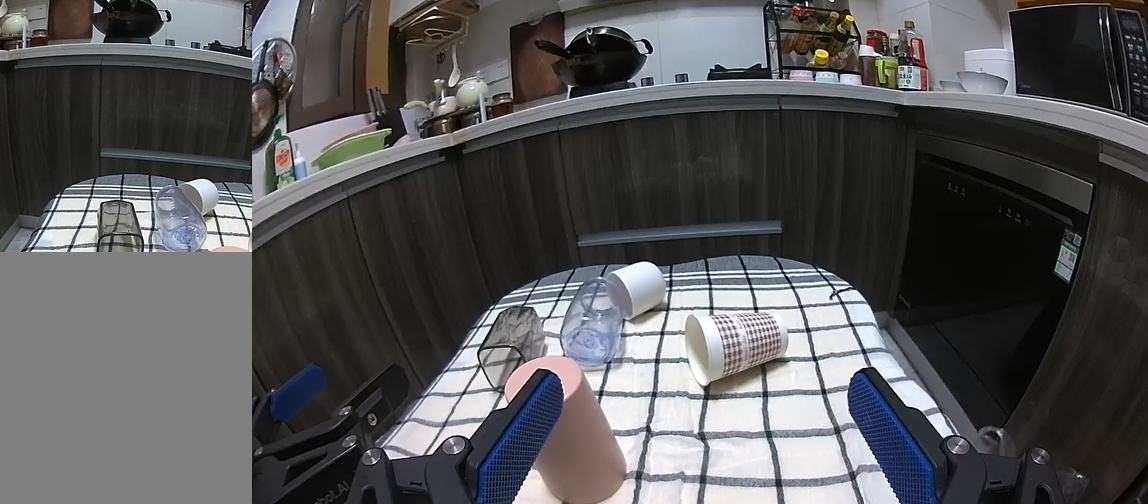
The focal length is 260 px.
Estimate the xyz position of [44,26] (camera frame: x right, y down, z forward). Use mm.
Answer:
(-480, -619, 1423)

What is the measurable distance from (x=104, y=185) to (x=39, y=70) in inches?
22.97

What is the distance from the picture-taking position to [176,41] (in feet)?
4.579

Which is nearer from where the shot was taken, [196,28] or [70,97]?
[70,97]

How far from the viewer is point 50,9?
1.399 m

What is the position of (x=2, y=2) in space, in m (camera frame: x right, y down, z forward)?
(-0.728, -0.798, 1.319)

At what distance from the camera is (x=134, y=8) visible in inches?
39.26

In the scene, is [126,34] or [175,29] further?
[175,29]

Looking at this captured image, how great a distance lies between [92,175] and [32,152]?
0.268 m

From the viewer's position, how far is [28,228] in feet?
3.589

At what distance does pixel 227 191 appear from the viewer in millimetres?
550

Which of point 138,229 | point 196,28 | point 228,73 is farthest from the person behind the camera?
point 196,28

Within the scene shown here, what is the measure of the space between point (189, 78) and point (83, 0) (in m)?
0.890

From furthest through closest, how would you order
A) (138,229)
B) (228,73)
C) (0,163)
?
(0,163) > (228,73) > (138,229)

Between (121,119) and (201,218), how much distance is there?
25.03 inches

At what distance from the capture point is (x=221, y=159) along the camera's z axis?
0.936 meters

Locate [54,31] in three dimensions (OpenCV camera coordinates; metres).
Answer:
(-0.414, -0.577, 1.426)

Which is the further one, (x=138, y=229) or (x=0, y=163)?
(x=0, y=163)

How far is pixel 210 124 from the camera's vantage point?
91.1cm

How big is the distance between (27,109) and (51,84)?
0.464 feet

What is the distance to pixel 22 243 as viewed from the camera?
985mm

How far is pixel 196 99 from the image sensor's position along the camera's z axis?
0.898 metres

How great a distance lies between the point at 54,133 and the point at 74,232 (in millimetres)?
648
